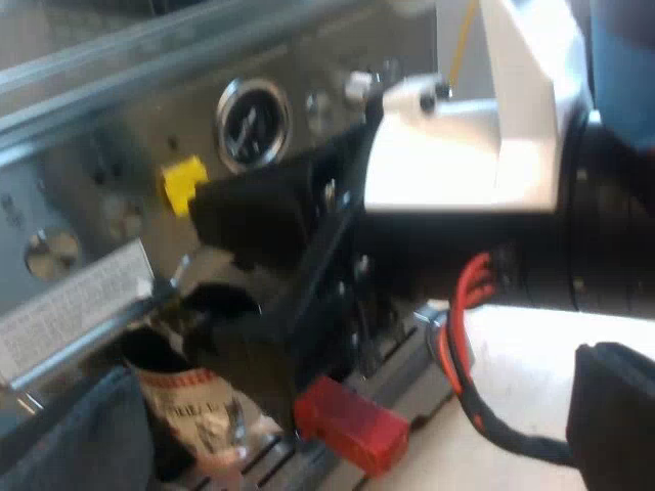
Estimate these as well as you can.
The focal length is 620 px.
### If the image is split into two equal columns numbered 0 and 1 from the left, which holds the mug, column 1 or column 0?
column 0

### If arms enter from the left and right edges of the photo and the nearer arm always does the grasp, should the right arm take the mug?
no

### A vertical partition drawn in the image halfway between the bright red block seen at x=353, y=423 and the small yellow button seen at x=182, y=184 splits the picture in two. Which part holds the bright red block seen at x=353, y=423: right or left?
right

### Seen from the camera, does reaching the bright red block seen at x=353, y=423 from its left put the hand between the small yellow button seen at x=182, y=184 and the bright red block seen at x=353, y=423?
yes

